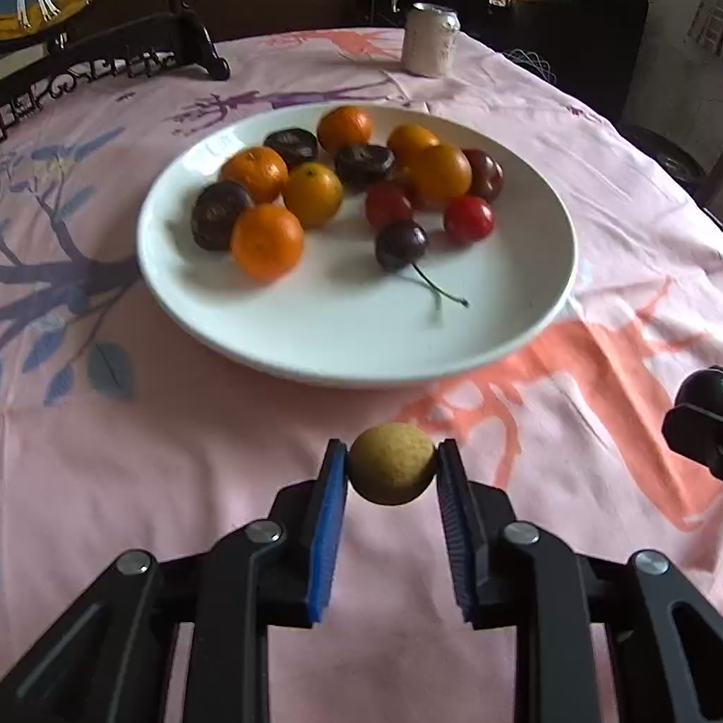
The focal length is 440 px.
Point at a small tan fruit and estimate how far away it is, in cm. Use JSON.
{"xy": [392, 473], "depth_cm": 11.0}
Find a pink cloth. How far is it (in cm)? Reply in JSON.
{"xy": [37, 493], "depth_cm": 14.3}
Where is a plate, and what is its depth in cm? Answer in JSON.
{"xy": [355, 344], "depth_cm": 20.6}
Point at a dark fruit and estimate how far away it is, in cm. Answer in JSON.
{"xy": [708, 395], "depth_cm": 12.2}
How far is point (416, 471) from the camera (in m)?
0.111
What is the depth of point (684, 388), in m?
0.129
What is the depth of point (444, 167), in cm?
23.3
